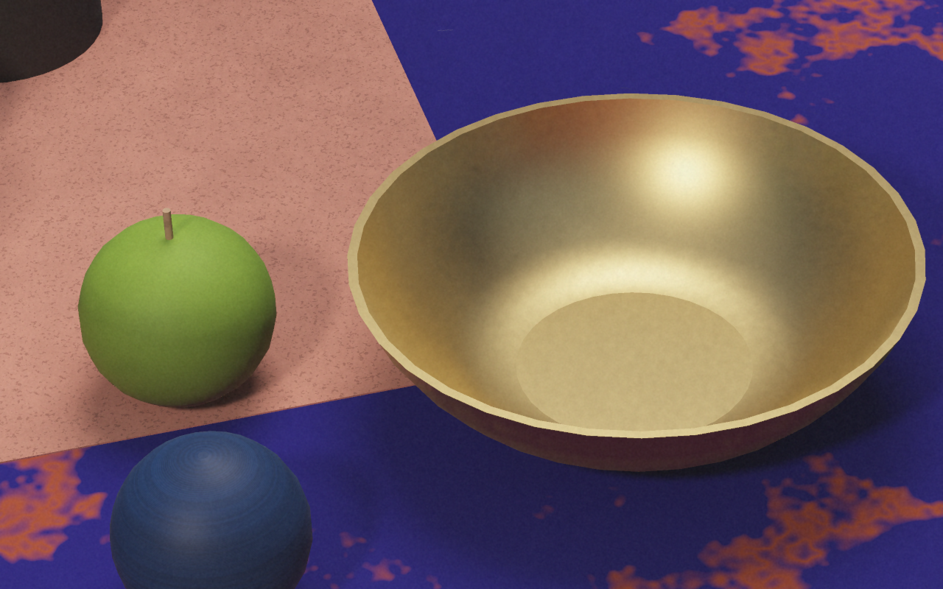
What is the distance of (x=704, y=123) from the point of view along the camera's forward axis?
0.956 metres

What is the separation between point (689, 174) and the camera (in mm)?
959

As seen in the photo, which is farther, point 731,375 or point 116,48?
point 116,48

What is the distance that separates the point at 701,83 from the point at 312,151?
14.3cm

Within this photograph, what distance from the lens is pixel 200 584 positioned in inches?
31.47

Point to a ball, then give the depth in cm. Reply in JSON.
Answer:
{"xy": [211, 517], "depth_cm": 79.7}

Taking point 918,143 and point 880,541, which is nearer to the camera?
point 880,541

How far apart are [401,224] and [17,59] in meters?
0.205

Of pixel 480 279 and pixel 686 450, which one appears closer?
pixel 686 450

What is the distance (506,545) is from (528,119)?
16.2cm

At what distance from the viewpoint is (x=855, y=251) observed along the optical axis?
3.021ft

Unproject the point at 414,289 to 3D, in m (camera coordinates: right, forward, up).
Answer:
(-0.018, 0.919, 0.002)

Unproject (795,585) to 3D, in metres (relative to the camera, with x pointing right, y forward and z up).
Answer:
(0.093, 0.843, -0.084)

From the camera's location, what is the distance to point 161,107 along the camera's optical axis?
1048mm

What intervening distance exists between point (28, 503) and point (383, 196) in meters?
0.146

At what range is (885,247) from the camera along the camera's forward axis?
0.908m

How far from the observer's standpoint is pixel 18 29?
1052mm

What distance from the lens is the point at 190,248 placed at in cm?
88.6
